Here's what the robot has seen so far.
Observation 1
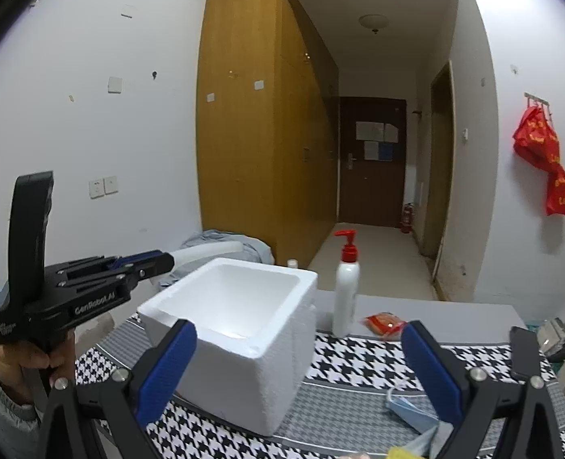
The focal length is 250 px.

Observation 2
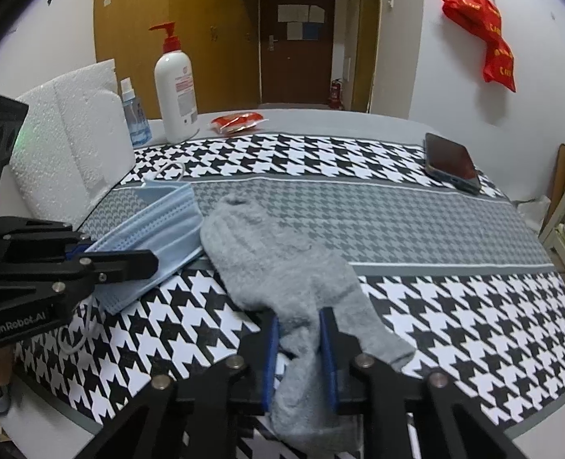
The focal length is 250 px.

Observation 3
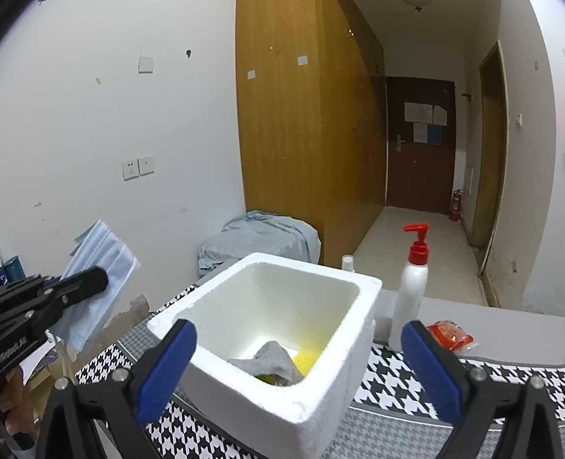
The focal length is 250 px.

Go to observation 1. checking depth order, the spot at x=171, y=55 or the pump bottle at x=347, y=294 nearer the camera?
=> It's the pump bottle at x=347, y=294.
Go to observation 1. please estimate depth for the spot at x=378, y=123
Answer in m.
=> Its depth is about 3.33 meters.
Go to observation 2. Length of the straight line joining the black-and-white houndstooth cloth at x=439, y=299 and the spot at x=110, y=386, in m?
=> Just about 0.21 meters.
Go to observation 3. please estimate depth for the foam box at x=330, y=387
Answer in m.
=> 0.13 meters, roughly.
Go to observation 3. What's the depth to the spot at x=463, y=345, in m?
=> It's roughly 0.28 meters from the lens.
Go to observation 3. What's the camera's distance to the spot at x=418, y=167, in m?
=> Looks like 3.19 meters.
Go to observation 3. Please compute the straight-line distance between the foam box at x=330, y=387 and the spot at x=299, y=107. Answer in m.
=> ~1.42 meters
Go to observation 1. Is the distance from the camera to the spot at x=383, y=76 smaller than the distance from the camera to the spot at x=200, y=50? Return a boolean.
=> False
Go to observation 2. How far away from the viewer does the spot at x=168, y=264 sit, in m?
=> It's about 0.15 meters away.
